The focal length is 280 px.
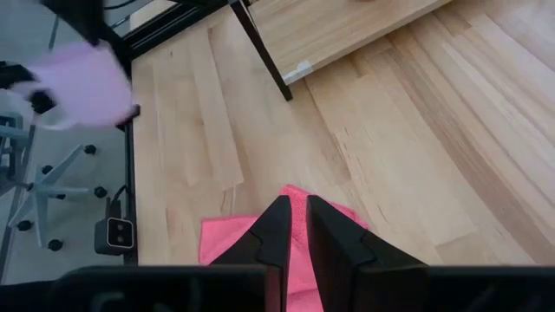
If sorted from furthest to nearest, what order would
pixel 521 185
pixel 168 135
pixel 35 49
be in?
pixel 35 49
pixel 168 135
pixel 521 185

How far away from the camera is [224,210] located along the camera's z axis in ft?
1.32

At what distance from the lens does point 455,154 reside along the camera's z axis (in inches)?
12.76

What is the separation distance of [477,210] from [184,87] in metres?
0.50

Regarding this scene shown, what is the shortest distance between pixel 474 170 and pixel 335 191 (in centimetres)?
15.5

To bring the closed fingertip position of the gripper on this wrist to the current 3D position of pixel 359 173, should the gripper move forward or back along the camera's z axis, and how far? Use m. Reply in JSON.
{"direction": "forward", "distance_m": 0.246}

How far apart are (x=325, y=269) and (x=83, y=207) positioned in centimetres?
199.4

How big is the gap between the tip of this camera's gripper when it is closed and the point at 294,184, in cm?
27.2

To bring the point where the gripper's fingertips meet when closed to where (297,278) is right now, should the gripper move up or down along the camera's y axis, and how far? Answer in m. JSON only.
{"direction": "down", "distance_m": 0.114}

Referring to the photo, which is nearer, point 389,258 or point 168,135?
point 389,258

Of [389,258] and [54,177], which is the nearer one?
[389,258]

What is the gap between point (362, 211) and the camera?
335mm

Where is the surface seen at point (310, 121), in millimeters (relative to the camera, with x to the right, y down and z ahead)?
(52, -53, 411)

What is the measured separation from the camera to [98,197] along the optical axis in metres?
1.67

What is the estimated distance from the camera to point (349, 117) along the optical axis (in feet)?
1.28

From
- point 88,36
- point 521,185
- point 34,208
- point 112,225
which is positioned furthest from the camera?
point 34,208

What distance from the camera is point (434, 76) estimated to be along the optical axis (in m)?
0.37

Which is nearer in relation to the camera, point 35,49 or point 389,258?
point 389,258

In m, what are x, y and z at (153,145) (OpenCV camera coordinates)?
(-0.221, -0.024, 0.509)

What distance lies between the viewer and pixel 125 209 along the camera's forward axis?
0.47 meters

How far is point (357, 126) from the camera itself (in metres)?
0.38

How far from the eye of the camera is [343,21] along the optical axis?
16.03 inches

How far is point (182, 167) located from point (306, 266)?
262mm

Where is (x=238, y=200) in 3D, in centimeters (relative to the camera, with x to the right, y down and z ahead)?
(-5.3, 6.0, 40.0)

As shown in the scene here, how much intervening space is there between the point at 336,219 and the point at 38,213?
2.10m

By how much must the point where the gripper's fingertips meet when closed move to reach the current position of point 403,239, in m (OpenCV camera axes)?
(0.130, 0.071, 0.198)

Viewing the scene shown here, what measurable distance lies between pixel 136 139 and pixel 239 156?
0.23 m
